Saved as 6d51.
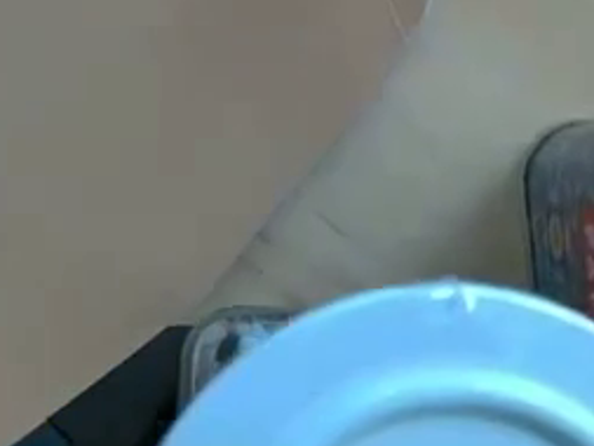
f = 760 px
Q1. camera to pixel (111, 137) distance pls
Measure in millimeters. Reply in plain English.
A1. The depth of pixel (111, 137) is 156 mm.

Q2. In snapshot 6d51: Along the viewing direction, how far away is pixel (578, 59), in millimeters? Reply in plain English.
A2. Pixel (578, 59) is at a depth of 150 mm.

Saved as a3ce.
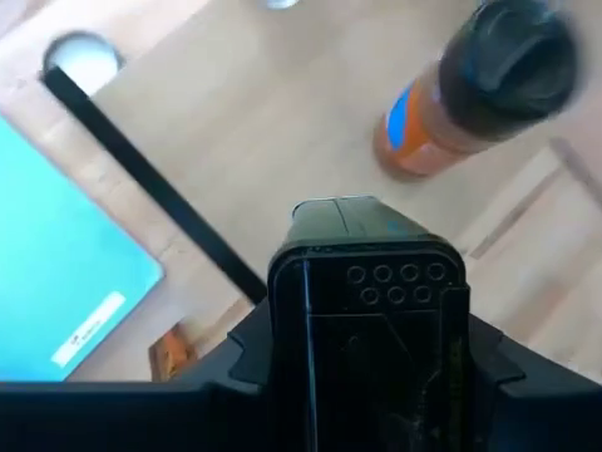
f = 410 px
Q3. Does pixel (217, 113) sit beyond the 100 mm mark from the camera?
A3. yep

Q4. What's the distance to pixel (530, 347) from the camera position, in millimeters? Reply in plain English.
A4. The z-distance from the camera to pixel (530, 347) is 386 mm.

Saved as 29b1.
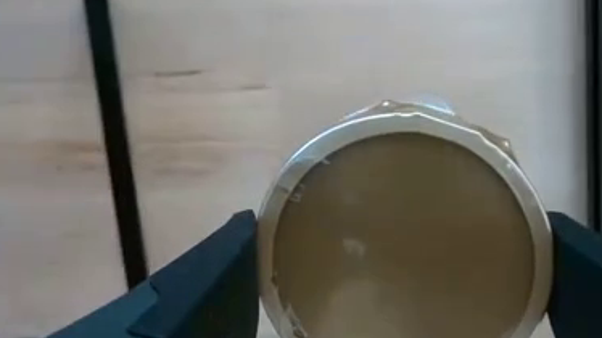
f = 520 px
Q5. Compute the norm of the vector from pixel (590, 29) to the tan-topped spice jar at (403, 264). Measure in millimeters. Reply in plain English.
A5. Taking depth into account, pixel (590, 29) and the tan-topped spice jar at (403, 264) are 167 mm apart.

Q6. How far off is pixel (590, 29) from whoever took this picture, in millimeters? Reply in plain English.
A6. Pixel (590, 29) sits 204 mm from the camera.

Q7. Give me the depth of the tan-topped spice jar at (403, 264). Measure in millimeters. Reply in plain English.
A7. The tan-topped spice jar at (403, 264) sits 95 mm from the camera.

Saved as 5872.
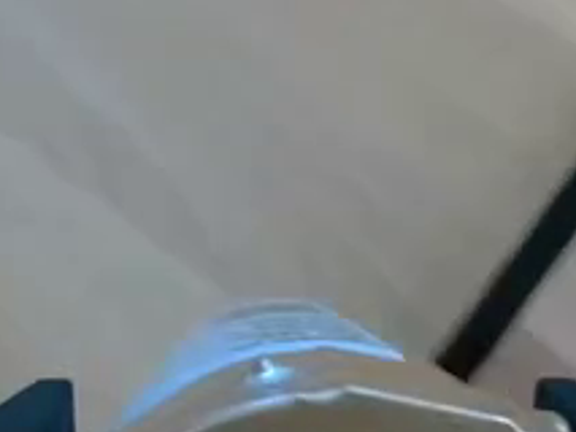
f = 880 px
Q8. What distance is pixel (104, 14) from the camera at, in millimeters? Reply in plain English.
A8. The range from the camera to pixel (104, 14) is 446 mm.

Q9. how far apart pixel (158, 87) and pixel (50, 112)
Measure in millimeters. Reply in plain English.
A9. The direct distance between pixel (158, 87) and pixel (50, 112) works out to 57 mm.

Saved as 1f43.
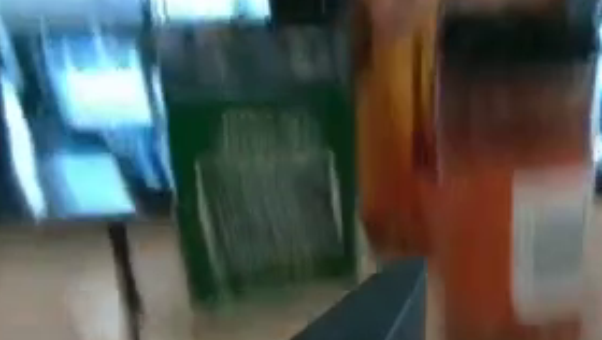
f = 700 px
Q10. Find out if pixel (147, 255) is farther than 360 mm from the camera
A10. yep

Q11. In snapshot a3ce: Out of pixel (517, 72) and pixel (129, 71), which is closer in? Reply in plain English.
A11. Of the two, pixel (517, 72) and pixel (129, 71), the one nearest the camera is pixel (517, 72).

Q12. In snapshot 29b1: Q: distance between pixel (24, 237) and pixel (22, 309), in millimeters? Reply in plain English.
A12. A string stretched from pixel (24, 237) to pixel (22, 309) would measure 35 mm.

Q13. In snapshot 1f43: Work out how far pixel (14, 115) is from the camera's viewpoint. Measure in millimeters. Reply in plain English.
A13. In camera coordinates, pixel (14, 115) has a depth of 806 mm.

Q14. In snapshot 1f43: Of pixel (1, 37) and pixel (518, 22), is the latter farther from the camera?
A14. nope

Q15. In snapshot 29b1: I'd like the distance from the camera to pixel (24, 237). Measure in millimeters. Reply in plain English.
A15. The range from the camera to pixel (24, 237) is 257 mm.

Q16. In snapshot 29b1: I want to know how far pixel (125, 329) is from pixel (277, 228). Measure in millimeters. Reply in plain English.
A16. Pixel (125, 329) and pixel (277, 228) are 38 mm apart.

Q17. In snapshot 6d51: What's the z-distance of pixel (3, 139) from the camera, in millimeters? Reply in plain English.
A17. The distance from the camera to pixel (3, 139) is 157 mm.

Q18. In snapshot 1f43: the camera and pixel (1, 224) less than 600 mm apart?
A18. nope

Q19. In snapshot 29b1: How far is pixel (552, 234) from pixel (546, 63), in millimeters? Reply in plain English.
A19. From pixel (552, 234) to pixel (546, 63) it is 147 mm.

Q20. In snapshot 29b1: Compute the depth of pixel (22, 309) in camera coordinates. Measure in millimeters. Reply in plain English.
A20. Pixel (22, 309) lies at roughly 262 mm from the camera.

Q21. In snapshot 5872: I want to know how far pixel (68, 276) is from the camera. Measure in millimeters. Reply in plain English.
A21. Relative to the camera, pixel (68, 276) sits at a depth of 430 mm.

